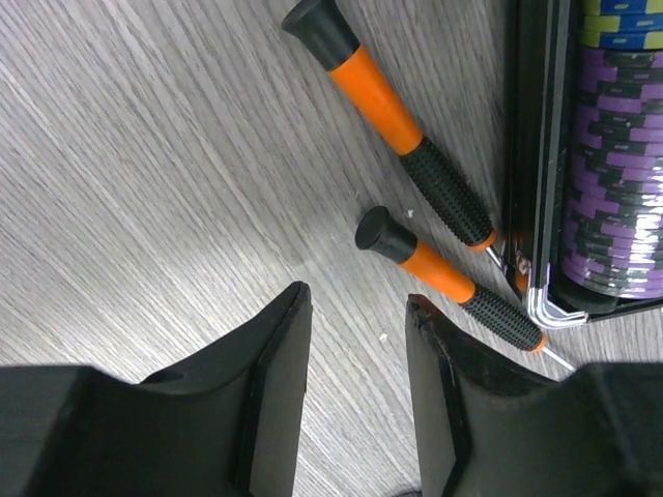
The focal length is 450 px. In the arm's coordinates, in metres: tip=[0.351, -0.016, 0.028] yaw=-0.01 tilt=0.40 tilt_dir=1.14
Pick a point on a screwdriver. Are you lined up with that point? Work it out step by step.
Screwdriver: pixel (382, 237)
Spot straight below the gripper: (348, 275)
Offset right in the picture ~ 0.009 m
Offset up in the picture ~ 0.022 m
Picture right, in the arm's axes = (cos(yaw), sin(yaw)) = (cos(-0.01), sin(-0.01)) = (1.000, -0.010)
Picture up, in the arm's axes = (-sin(yaw), cos(yaw)) = (0.010, 1.000)
Move = offset right * picture right + offset up * picture up = 0.009 * (1.000, -0.010) + 0.022 * (0.010, 1.000) = (0.009, 0.022) m
Goal = tip + move = (0.351, -0.016) + (0.009, 0.022) = (0.360, 0.006) m
Distance to move = sqrt(0.009**2 + 0.022**2) = 0.024 m
Lined up (within 0.02 m)? 0.024 >= 0.02, so no
